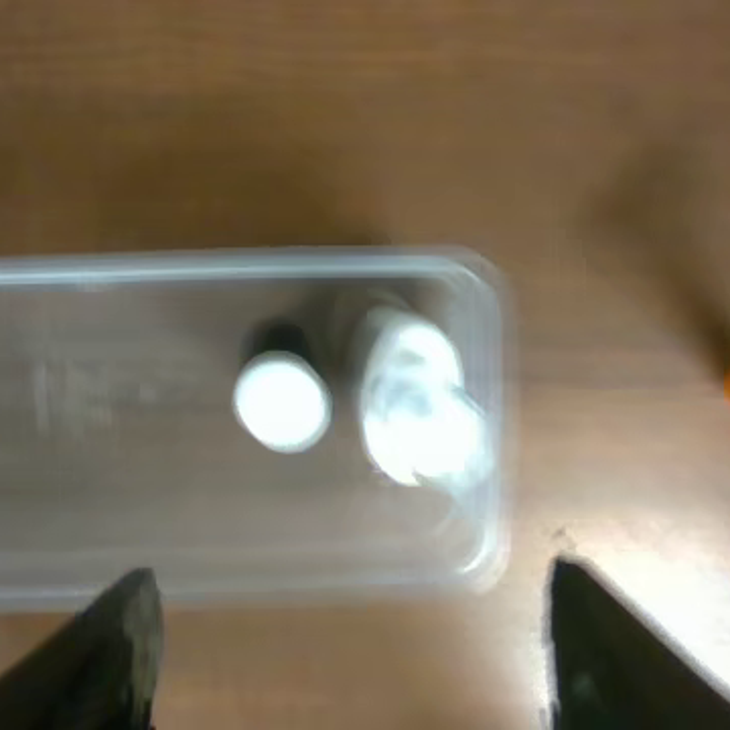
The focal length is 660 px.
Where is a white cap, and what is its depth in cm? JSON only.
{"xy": [282, 396], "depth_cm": 23.6}
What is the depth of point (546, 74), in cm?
33.3
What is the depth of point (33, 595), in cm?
36.4
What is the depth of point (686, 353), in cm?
35.3
